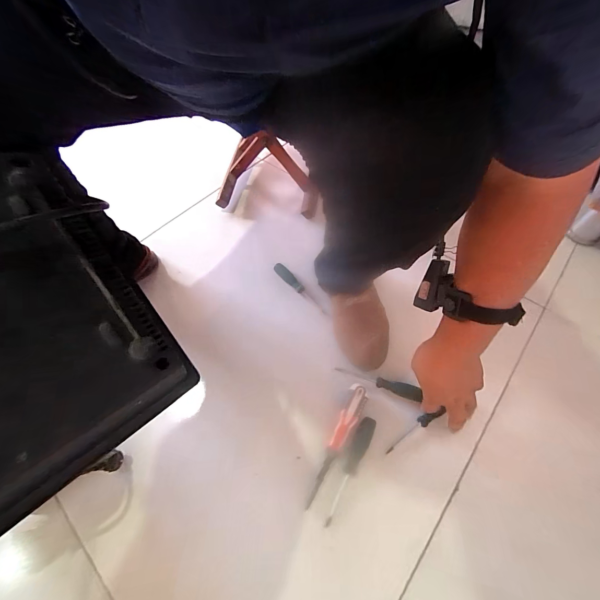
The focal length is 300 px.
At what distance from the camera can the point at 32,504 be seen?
20.9 cm

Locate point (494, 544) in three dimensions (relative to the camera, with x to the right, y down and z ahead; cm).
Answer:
(28.0, 35.1, 44.4)

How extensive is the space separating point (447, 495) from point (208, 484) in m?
0.36

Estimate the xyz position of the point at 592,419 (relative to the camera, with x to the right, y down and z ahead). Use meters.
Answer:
(0.496, 0.201, 0.515)

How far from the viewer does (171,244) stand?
27.37 inches

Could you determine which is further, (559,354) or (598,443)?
(559,354)

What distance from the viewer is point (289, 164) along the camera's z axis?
2.262 feet

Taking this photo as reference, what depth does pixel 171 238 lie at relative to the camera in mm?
699

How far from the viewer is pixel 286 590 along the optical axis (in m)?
0.39

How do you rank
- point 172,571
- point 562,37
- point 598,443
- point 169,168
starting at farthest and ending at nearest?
point 169,168 > point 598,443 > point 172,571 > point 562,37

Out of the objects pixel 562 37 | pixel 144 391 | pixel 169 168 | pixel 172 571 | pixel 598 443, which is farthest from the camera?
pixel 169 168

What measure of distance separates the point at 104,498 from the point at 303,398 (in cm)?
33.3

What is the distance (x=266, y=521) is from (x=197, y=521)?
0.327ft

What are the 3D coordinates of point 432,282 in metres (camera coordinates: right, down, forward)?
(0.173, -0.024, 0.389)

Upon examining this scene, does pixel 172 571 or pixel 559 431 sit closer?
pixel 172 571

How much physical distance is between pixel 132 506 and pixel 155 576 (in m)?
0.09

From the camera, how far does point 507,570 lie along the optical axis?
16.92 inches

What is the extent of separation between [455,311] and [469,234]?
0.09 m

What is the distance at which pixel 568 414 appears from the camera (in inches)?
20.56

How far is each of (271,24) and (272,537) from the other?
1.812 feet

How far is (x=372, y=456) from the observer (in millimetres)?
471

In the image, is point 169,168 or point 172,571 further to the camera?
point 169,168

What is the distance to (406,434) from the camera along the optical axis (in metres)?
0.48
